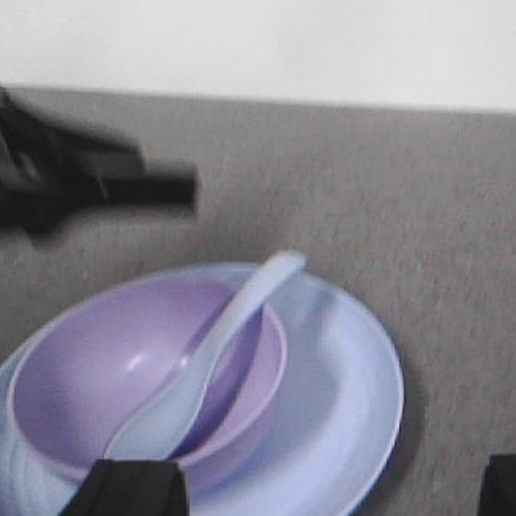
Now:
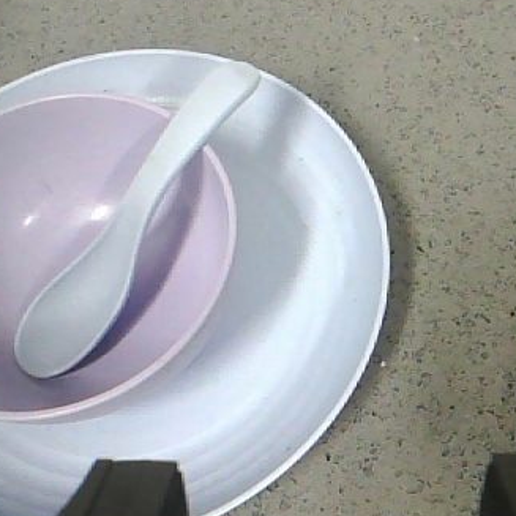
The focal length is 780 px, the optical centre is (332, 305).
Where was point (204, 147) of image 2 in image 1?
[264, 305]
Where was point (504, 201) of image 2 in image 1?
[493, 367]
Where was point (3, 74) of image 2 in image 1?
[107, 291]
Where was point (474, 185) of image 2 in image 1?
[468, 356]
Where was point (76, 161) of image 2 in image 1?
[165, 330]
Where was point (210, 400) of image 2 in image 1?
[259, 503]
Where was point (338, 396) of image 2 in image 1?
[365, 484]
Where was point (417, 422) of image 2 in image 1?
out of view
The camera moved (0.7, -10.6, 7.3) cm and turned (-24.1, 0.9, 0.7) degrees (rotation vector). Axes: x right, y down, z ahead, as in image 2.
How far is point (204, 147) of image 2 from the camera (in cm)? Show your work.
Same point in image 1: (264, 305)
Lens distortion: small
With the camera's turn undone = (264, 305) rotated by (24.1, -0.9, -0.7) degrees = (242, -43)
Disparity in y = -43 − 147 = -190 px
Pixels from centre = -43 − 305 = -348 px
Depth = (focal length × move down − pixels from centre × move ahead) / disparity = (780 × (-10.6) − (-348) × 7.3) / (-190) = (-8268 − (-2540.4)) / (-190) = -5727.6 / (-190) = 30.1 cm
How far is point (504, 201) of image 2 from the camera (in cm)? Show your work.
Same point in image 1: (493, 367)
Lens distortion: small
With the camera's turn undone = (493, 367) rotated by (24.1, -0.9, -0.7) degrees = (488, 26)
Disparity in y = 26 − 201 = -175 px
Pixels from centre = 26 − 305 = -279 px
Depth = (focal length × move down − pixels from centre × move ahead) / disparity = (780 × (-10.6) − (-279) × 7.3) / (-175) = (-8268 − (-2036.7)) / (-175) = -6231.3 / (-175) = 35.6 cm
